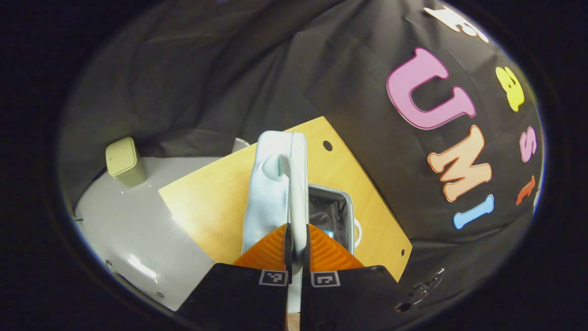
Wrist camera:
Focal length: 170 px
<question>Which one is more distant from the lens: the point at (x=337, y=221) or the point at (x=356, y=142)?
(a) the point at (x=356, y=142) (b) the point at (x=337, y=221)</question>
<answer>(a) the point at (x=356, y=142)</answer>
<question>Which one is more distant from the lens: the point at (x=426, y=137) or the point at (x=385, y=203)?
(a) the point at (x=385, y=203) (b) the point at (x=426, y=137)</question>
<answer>(a) the point at (x=385, y=203)</answer>
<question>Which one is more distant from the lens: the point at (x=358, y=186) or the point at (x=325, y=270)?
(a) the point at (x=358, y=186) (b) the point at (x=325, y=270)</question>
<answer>(a) the point at (x=358, y=186)</answer>
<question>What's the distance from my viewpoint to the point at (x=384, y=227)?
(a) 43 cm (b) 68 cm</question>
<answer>(b) 68 cm</answer>
